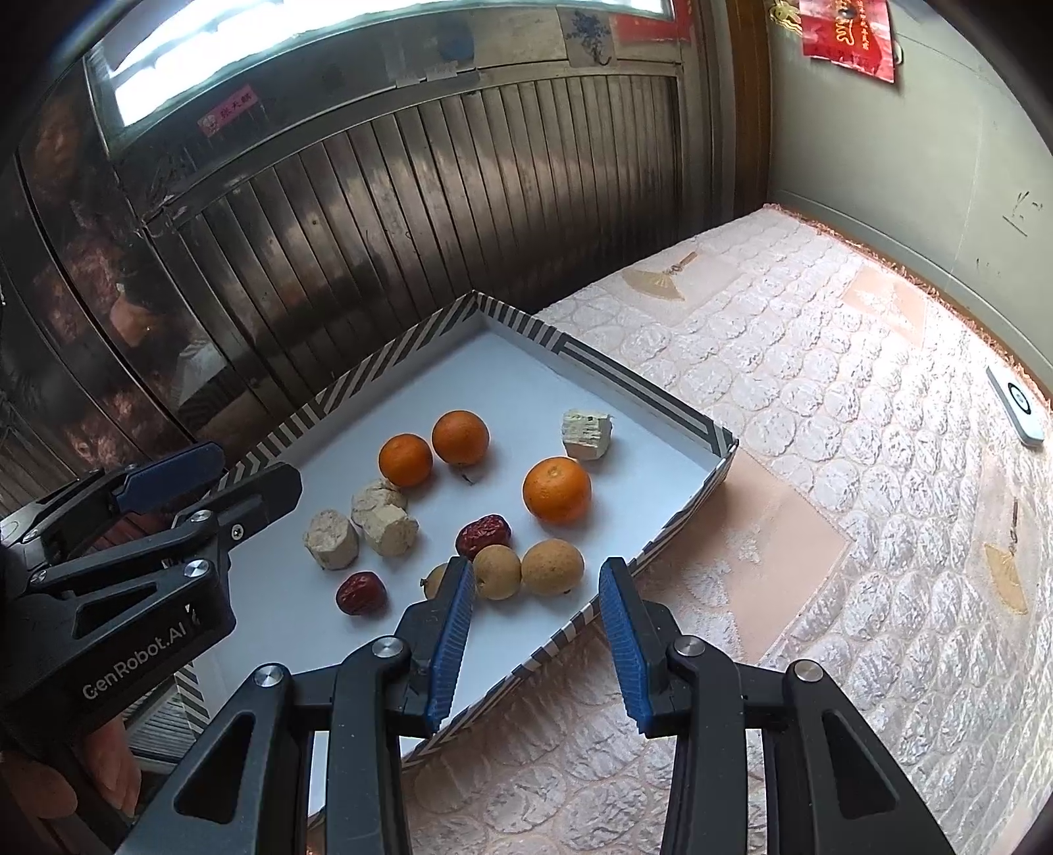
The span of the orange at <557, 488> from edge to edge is three centimetres.
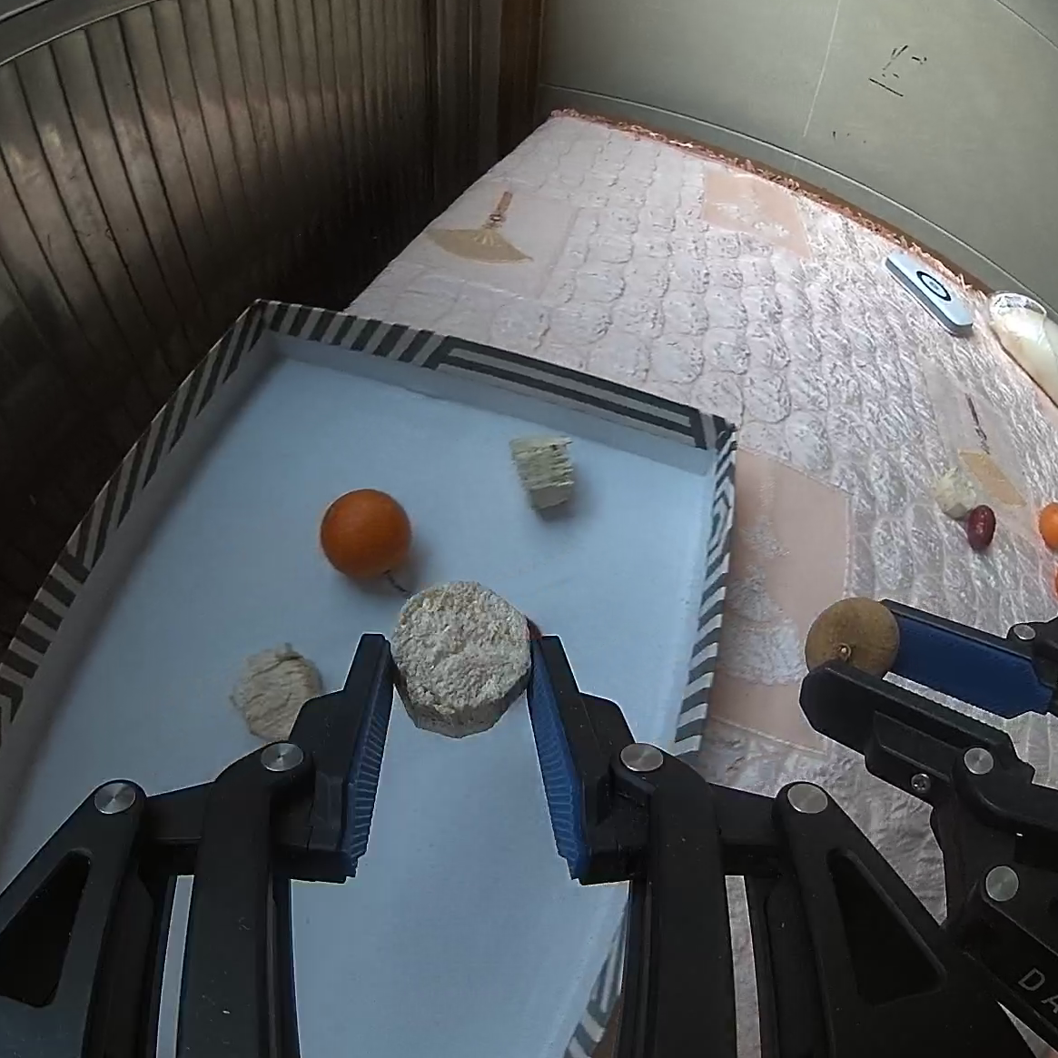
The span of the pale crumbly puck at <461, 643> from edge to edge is three centimetres.
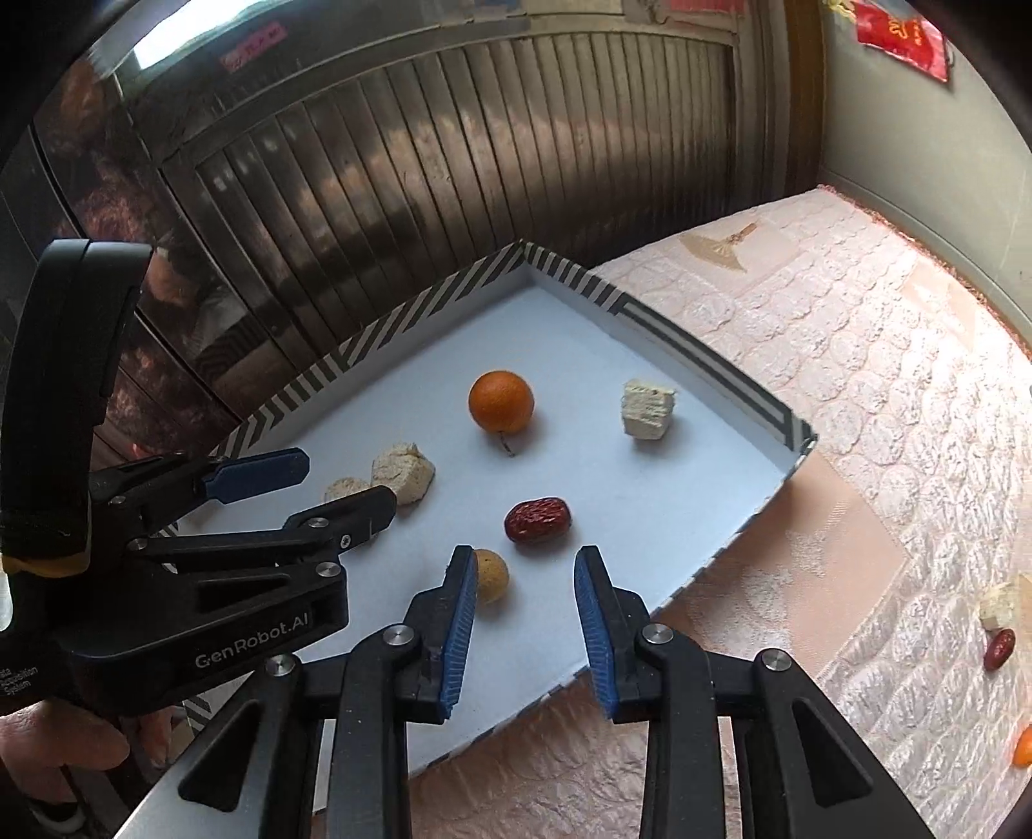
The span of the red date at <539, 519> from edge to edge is two centimetres.
